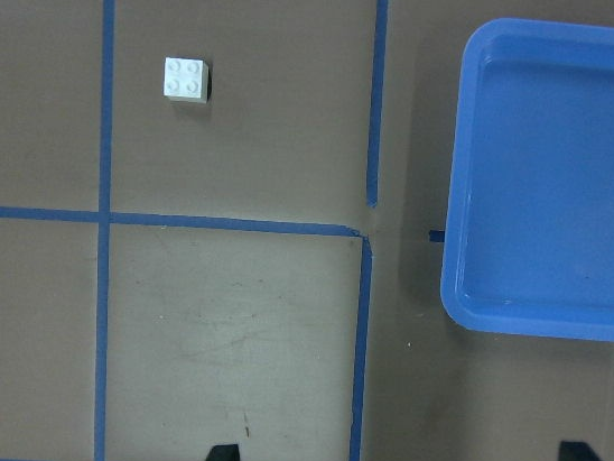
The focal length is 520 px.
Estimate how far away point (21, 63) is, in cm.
45.7
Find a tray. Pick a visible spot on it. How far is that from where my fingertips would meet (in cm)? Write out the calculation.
Where the fingertips would meet: at (401, 448), depth ~ 16.0 cm
Tray: at (580, 226), depth ~ 47.5 cm
Ahead = object depth - fingertip depth = 47.5 - 16.0 = 31.5 cm
Right of the fingertips ~ 18.8 cm
Down from the fingertips ~ -9.1 cm
Total distance = sqrt(ahead**2 + right**2 + down**2) = sqrt(31.5**2 + 18.8**2 + (-9.1)**2) = 37.8 cm
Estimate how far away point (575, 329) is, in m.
0.453
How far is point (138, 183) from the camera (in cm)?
46.9
